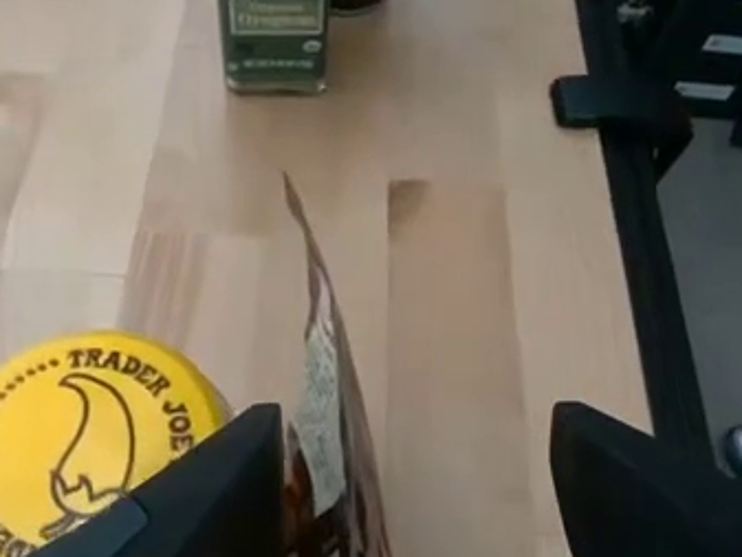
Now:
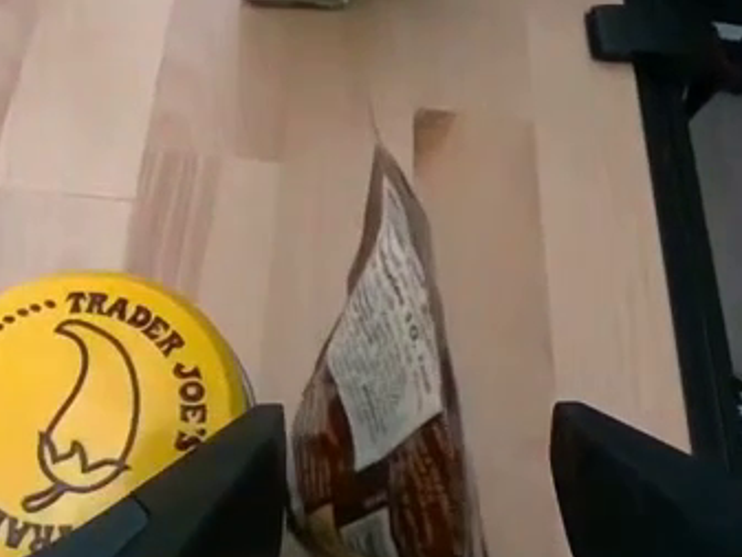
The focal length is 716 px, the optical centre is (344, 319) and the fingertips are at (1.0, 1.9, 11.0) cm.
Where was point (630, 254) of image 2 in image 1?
[600, 308]
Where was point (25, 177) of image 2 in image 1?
[29, 259]
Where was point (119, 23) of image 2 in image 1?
[117, 118]
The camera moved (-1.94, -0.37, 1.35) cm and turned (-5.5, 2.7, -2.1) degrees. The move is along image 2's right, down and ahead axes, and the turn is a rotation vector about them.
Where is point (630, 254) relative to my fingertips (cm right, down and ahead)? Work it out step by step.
In image 1: (600, 308)
Lens distortion: small
Without the rotation = (600, 308) rotated by (5.5, -2.7, 2.1) degrees = (565, 248)
Disparity in x = 565 - 630 = -65 px
Pixels from centre = 565 - 344 = 221 px
Depth = (focal length × move right - pixels from centre × move ahead) / disparity = (716 × (-1.94) - 221 × 1.35) / (-65) = (-1389.04 - 298.35) / (-65) = -1687.39 / (-65) = 26.0 cm
Right of the camera = (x - centre x) × depth / focal length = (630 - 344) × 26.0 / 716 = 10.4 cm
Down from the camera = (y - centre y) × depth / focal length = (254 - 319) × 26.0 / 716 = -2.4 cm
From the fingertips = (right, down, depth) - fingertips = (10.4, -2.4, 26.0) - (1.0, 1.9, 11.0) = (9.4, -4.3, 15.0) cm
Is that point where the fingertips would close? no
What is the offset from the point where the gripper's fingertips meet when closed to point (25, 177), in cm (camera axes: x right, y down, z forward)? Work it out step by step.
In image 1: (29, 259)
Lens distortion: small
Without the rotation = (29, 259) rotated by (5.5, -2.7, 2.1) degrees = (-13, 174)
Disparity in x = -13 - 25 = -38 px
Pixels from centre = -13 - 344 = -357 px
Depth = (focal length × move right - pixels from centre × move ahead) / disparity = (716 × (-1.94) - (-357) × 1.35) / (-38) = (-1389.04 - (-481.95)) / (-38) = -907.09 / (-38) = 23.9 cm
Right of the camera = (x - centre x) × depth / focal length = (25 - 344) × 23.9 / 716 = -10.6 cm
Down from the camera = (y - centre y) × depth / focal length = (177 - 319) × 23.9 / 716 = -4.7 cm
From the fingertips = (right, down, depth) - fingertips = (-10.6, -4.7, 23.9) - (1.0, 1.9, 11.0) = (-11.6, -6.6, 12.9) cm
Is that point where the fingertips would close? no
